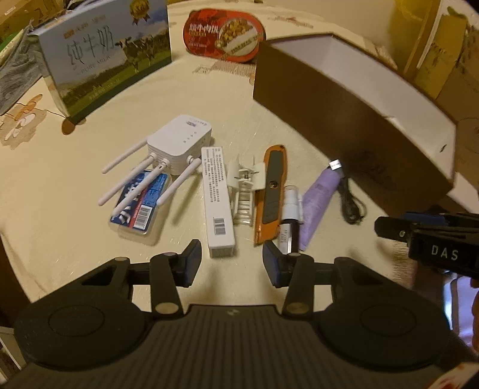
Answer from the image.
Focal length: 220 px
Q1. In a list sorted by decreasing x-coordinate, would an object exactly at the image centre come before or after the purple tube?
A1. After

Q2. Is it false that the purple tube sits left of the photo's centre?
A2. Yes

